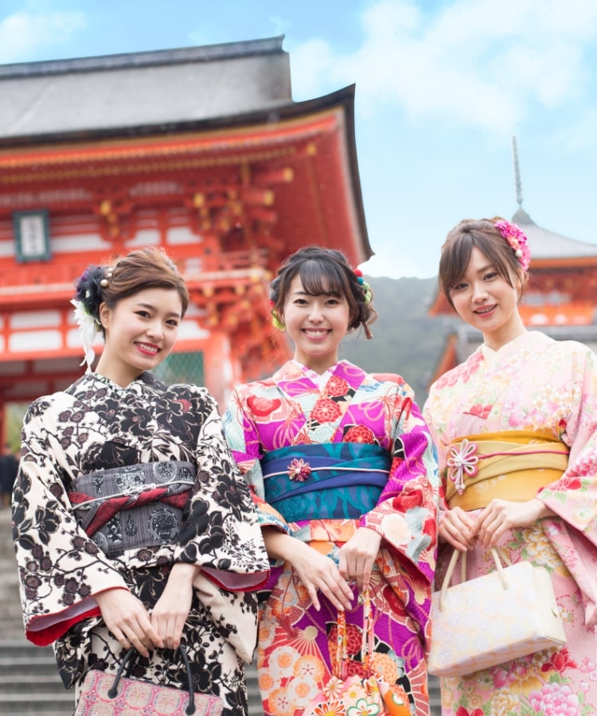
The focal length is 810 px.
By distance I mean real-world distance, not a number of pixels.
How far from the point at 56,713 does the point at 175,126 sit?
601cm

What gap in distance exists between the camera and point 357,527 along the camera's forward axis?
2152mm

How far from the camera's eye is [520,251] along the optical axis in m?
2.63

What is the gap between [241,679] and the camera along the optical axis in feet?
6.73

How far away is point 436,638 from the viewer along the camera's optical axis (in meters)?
2.22

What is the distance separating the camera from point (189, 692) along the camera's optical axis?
1891 mm

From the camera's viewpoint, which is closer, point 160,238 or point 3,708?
point 3,708

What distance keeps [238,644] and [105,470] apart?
21.6 inches

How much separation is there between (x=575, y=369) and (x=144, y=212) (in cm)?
796

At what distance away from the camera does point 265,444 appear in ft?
7.51

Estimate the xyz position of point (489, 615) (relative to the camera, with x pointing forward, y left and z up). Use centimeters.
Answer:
(216, -51, -69)

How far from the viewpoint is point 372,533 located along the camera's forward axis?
2.10 m

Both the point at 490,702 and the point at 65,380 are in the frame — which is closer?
the point at 490,702

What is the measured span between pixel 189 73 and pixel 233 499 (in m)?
12.3

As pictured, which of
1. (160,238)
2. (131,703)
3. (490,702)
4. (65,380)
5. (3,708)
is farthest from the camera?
(65,380)

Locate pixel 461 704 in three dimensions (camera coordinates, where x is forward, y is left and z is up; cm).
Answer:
(240, -48, -103)

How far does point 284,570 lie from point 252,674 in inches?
132

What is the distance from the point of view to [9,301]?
937 cm

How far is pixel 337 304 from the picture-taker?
2406mm

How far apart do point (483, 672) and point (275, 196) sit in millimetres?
8315

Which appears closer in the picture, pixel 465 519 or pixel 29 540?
pixel 29 540

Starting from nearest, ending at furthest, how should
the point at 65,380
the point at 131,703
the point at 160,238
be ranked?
the point at 131,703, the point at 160,238, the point at 65,380

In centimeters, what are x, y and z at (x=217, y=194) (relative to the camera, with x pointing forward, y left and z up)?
(945, 95, 192)
